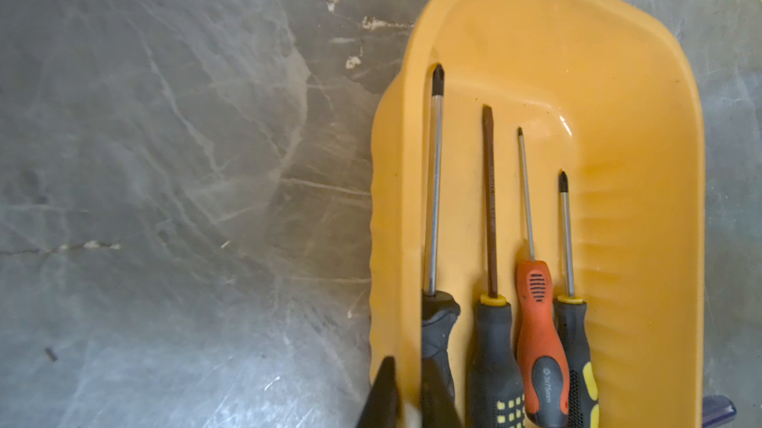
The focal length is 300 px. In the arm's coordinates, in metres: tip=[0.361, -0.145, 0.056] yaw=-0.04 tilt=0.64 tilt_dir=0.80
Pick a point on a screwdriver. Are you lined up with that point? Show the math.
Screwdriver: pixel (541, 358)
Where the gripper would land if it went straight down: (357, 318)
Error right in the picture ≈ 0.095 m
Error up in the picture ≈ -0.029 m
Picture right, in the arm's axes = (cos(yaw), sin(yaw)) = (cos(-0.04), sin(-0.04)) = (0.999, -0.040)
Picture up, in the arm's axes = (-sin(yaw), cos(yaw)) = (0.040, 0.999)
Move = error right · picture right + error up · picture up = 0.095 · (0.999, -0.040) + (-0.029) · (0.040, 0.999) = (0.094, -0.033) m
Goal = tip + move = (0.361, -0.145) + (0.094, -0.033) = (0.455, -0.178) m
Length of the move = √(0.094² + (-0.033)²) = 0.100 m
Lined up (within 0.02 m)? 0.100 ≥ 0.02, so no
